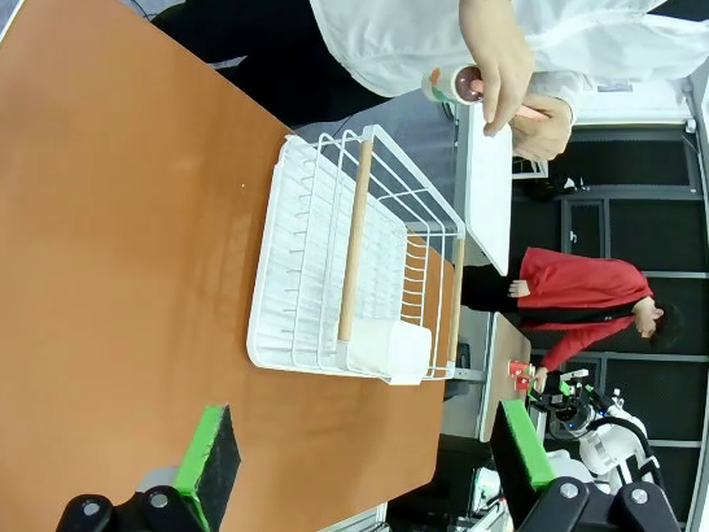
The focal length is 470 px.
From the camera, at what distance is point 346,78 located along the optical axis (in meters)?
0.810

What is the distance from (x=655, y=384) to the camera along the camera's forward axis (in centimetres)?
394.9

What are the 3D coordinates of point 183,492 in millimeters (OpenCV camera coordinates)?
(-41, 53, 98)

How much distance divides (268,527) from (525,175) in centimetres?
482.2

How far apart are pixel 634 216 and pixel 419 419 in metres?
4.689

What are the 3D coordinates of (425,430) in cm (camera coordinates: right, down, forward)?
(17.8, 40.8, 111.4)

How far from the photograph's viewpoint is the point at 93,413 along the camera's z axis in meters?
0.372

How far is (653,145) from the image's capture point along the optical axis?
15.127 ft

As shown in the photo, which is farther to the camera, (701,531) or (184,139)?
(701,531)

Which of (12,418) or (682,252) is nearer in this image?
(12,418)

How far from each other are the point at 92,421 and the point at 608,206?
5.466 meters

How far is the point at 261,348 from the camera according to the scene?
58.0 cm

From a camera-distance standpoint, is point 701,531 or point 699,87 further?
point 699,87

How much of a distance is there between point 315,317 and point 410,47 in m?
0.446

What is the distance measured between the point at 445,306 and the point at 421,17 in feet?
2.553

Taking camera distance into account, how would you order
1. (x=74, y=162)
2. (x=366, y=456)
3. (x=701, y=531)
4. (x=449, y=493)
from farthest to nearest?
(x=701, y=531), (x=449, y=493), (x=366, y=456), (x=74, y=162)

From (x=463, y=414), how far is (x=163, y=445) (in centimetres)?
252.1

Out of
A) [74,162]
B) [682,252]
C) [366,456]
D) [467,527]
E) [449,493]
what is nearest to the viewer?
[74,162]

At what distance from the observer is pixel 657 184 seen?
449.2 cm

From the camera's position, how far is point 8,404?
0.298 metres

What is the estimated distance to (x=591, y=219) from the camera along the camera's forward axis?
4.853 metres

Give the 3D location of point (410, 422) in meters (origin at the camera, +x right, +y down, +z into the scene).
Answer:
(0.126, 0.352, 1.017)

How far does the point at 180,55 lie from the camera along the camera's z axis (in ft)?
1.520
